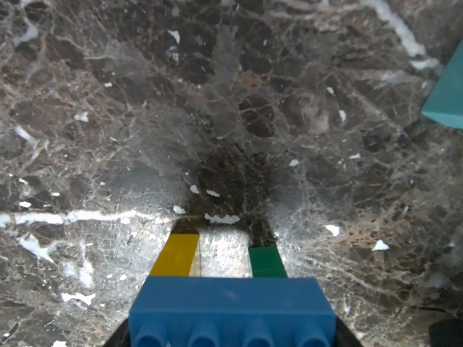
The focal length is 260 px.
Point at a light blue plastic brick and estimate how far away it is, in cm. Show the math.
Location: (232, 340)
Edges: (131, 343), (331, 346)
Span in the image = sqrt((331 - 131)**2 + (346 - 343)**2) = 200 px
Real span ~ 5.8 cm
Distance = focal length * real span / span in the image = 260 * 5.8 / 200 = 7.5 cm
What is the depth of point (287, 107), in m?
0.12
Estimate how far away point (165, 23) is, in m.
0.11
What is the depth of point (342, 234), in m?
0.14
